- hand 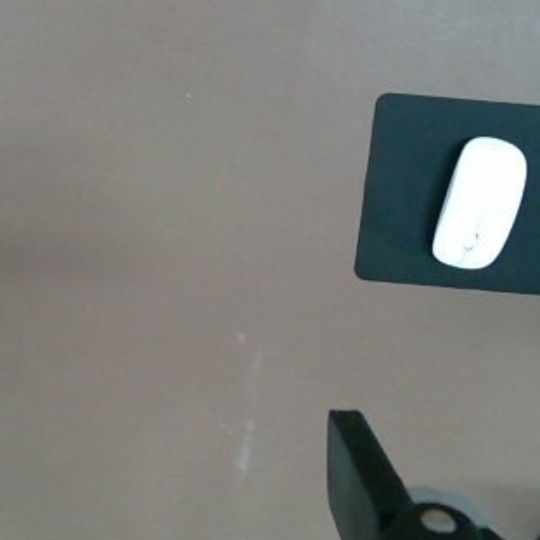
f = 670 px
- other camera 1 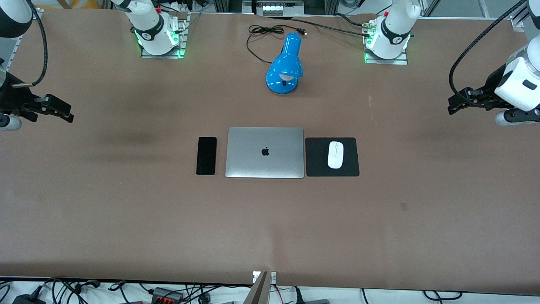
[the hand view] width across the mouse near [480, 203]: 5.8 centimeters
